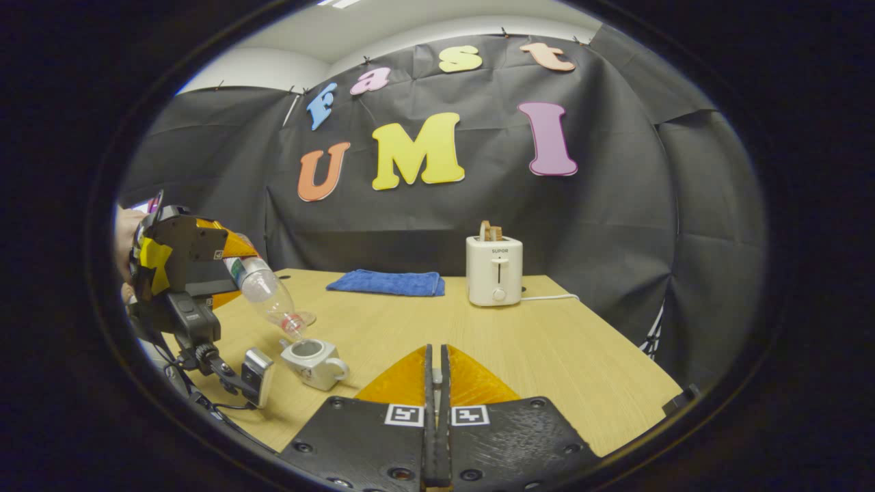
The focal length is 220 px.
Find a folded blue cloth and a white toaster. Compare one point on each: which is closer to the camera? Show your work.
Folded blue cloth: pixel (387, 281), depth ≈ 63.1 cm
White toaster: pixel (493, 269), depth ≈ 45.5 cm
Depths: 45.5 < 63.1
Closer to the camera: white toaster
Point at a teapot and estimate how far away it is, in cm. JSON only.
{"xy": [313, 361], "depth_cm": 17.5}
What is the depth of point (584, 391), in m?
0.16
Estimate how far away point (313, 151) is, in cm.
87.6
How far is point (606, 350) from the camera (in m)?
0.23
